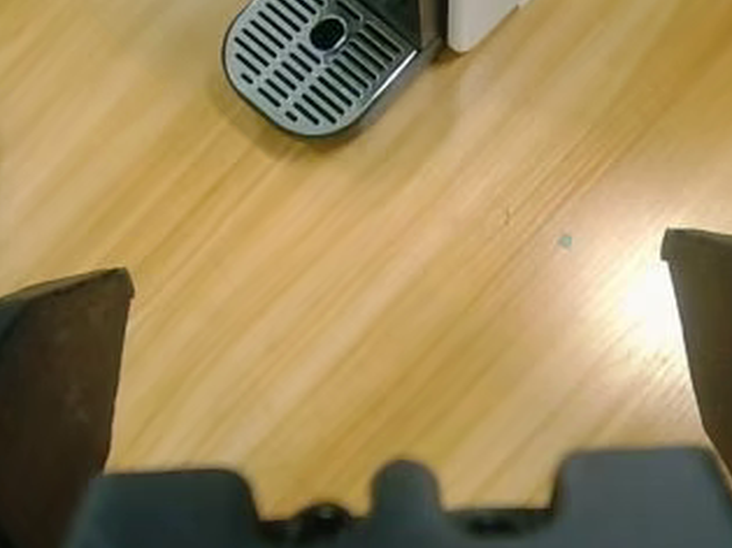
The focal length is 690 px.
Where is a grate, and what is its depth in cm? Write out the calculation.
Location: (310, 59)
Endpoints: (250, 6), (371, 107)
Apparent span = √((371 − 250)² + (107 − 6)²) = 158 px
Real span ≈ 8.3 cm
Depth = focal length × real span ÷ apparent span = 690 × 8.3 ÷ 158 = 36.2 cm
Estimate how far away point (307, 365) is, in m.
0.35
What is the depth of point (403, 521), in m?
0.05
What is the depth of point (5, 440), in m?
0.09
